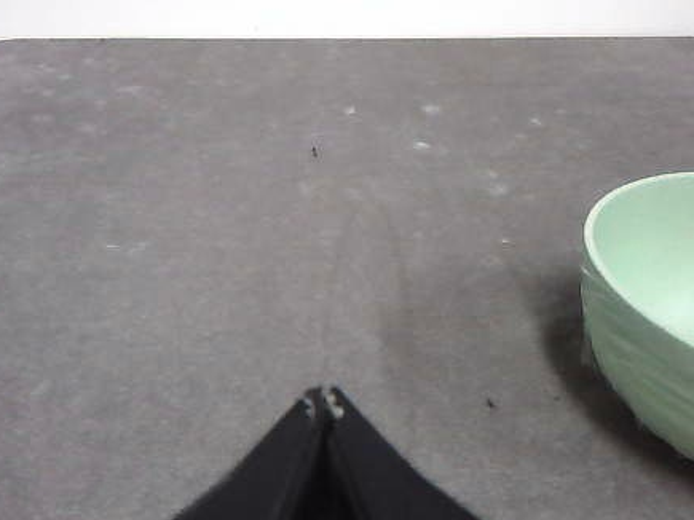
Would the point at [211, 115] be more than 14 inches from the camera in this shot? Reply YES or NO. YES
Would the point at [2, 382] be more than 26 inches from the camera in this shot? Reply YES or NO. NO
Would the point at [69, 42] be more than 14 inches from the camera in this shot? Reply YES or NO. YES
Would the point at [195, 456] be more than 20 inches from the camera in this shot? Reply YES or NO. NO
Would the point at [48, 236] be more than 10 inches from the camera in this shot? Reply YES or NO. YES
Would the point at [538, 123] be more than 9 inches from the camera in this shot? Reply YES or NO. YES
